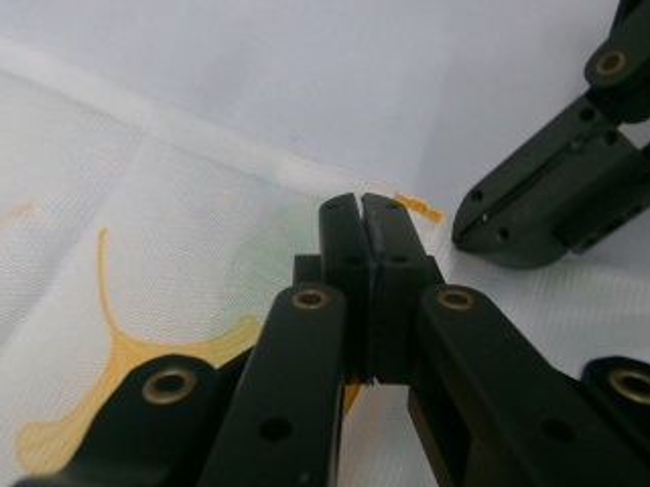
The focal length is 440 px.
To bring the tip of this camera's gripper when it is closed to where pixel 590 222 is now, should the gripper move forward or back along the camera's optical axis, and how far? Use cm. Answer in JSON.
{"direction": "back", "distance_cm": 2.1}

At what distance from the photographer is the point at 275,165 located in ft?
0.406

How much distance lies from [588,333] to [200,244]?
0.327 ft

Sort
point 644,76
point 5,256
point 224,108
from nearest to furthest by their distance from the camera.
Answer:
point 644,76, point 5,256, point 224,108

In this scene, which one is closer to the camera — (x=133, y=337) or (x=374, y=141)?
(x=133, y=337)

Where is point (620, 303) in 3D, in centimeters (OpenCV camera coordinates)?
(7.5, 1.5, 11.0)

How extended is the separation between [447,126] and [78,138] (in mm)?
107

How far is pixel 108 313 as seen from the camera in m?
0.106

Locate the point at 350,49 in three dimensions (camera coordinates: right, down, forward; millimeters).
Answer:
(8, -63, 142)

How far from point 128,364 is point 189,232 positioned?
3.5 cm

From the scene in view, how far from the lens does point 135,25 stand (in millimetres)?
143

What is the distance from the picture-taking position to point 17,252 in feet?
0.365

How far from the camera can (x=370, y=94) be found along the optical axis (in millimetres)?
135

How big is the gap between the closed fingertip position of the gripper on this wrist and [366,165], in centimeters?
2.8

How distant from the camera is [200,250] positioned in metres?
0.113

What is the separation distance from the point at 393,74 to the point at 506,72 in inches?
1.47

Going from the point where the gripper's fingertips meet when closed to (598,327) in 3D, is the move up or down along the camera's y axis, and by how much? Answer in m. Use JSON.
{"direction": "down", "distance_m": 0.019}

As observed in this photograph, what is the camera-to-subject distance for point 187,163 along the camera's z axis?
12.3 centimetres

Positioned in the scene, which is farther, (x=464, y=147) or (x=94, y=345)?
(x=464, y=147)

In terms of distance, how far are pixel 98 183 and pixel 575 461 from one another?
0.122 metres

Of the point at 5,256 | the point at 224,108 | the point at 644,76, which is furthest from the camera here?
the point at 224,108

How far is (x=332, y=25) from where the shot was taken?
0.480 feet

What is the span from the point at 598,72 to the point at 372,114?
0.059 metres

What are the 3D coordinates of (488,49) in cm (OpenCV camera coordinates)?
(5.4, -6.4, 14.4)

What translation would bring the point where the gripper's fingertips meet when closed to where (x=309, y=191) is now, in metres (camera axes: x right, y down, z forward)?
(-0.015, -0.016, 0.009)

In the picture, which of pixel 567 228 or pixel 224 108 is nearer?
pixel 567 228

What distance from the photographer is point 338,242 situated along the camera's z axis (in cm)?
7.2
